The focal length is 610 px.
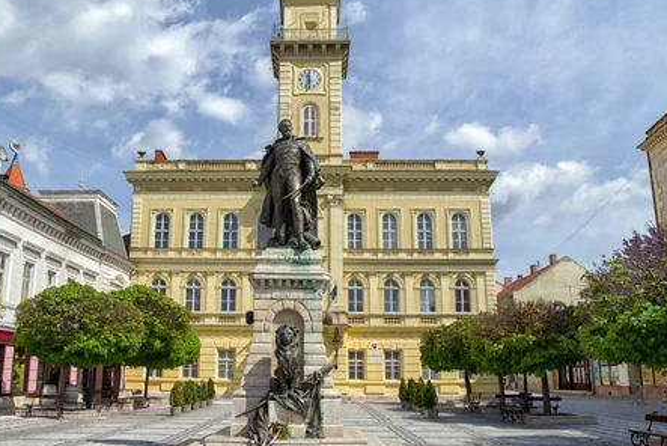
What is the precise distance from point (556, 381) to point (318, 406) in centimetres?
4643

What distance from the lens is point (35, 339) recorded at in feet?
63.9

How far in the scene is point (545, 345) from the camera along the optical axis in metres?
20.5

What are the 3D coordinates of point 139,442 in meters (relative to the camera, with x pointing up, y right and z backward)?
(-5.24, -4.64, -14.16)

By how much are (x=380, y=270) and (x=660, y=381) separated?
16.6 meters

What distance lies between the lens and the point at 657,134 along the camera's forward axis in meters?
31.3

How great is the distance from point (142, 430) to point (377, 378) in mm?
19627

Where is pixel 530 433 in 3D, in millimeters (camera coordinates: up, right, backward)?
(-5948, 5555, -17573)

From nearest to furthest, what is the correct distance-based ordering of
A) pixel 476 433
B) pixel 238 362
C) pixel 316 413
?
pixel 316 413
pixel 476 433
pixel 238 362

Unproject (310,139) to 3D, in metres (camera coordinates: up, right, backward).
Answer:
(5.04, -1.39, -36.69)

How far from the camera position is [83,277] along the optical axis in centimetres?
3064

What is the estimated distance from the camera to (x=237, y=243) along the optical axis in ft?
120

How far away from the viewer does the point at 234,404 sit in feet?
33.0

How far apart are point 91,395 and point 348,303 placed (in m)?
17.0

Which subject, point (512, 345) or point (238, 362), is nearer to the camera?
point (512, 345)

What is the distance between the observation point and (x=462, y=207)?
37537 millimetres

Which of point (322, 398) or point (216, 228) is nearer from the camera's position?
point (322, 398)

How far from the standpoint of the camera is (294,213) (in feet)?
36.7

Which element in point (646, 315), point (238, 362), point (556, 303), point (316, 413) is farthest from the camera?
point (238, 362)

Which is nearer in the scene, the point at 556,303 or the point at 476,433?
the point at 476,433

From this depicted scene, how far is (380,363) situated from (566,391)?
21988mm

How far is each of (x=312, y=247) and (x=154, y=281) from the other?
27.0 metres

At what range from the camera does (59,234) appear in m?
28.0
